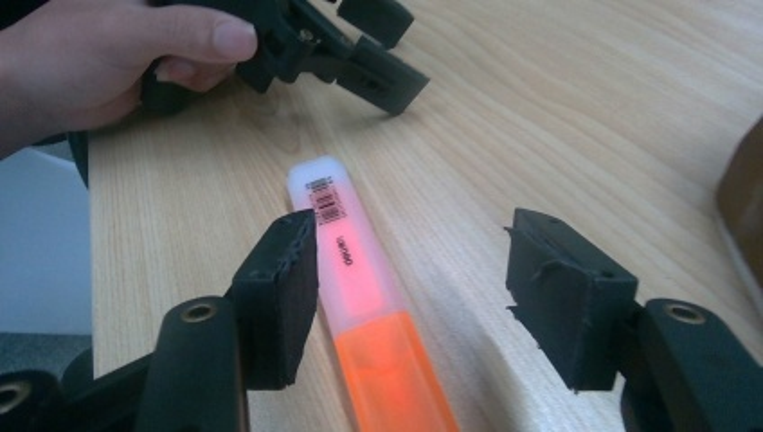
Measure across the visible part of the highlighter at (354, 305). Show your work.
Actual span ≈ 2.3 cm
Opposite edges: (328, 317), (396, 289)
Span in pixels = √((396 − 328)² + (317 − 289)²) = 74 px
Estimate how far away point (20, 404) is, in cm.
5.1
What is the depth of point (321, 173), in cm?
16.0
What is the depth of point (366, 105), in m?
0.210
